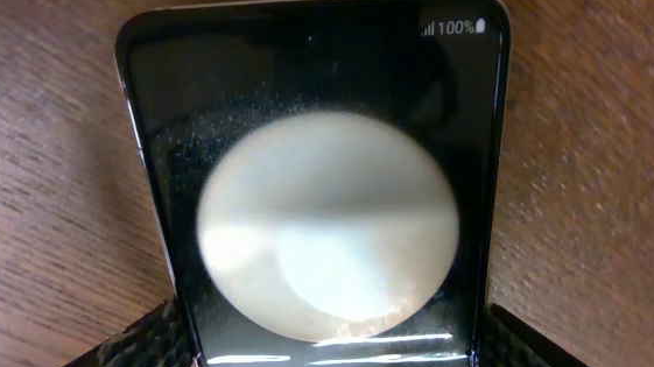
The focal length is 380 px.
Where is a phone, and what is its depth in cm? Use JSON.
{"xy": [389, 56], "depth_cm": 7.4}
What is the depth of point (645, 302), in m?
0.101
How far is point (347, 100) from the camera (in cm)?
7.7
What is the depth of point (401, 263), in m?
0.086
